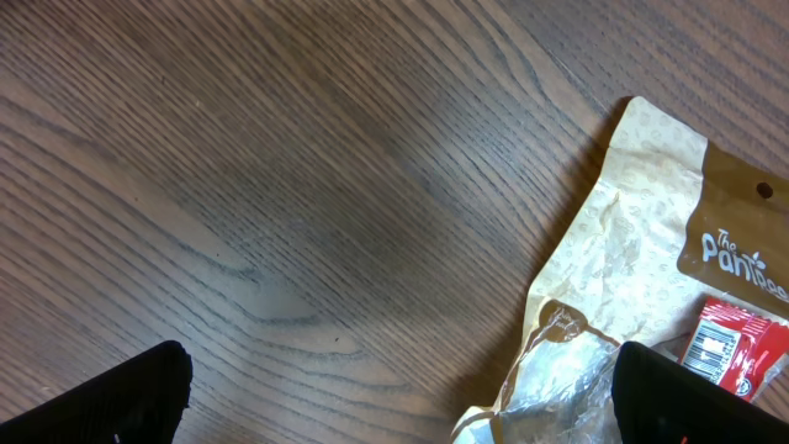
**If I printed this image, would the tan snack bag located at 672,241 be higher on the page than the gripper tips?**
yes

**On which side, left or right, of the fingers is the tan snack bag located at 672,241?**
right

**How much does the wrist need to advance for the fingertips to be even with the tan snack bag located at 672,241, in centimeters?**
7.8

